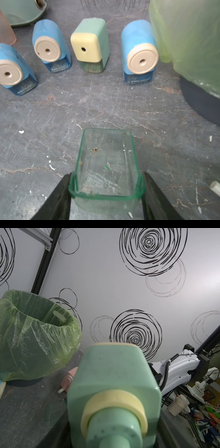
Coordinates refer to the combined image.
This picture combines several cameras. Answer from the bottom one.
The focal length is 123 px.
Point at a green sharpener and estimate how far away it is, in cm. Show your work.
Location: (114, 380)
Edges: (67, 395), (161, 395)
Size in pixels = 161 − 67 = 94 px
True size ≈ 5.4 cm
Distance = focal length × true size ÷ size in pixels = 123 × 5.4 ÷ 94 = 7.1 cm
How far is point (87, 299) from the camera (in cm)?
74.0
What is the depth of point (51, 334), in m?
0.318
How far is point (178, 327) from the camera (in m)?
0.712
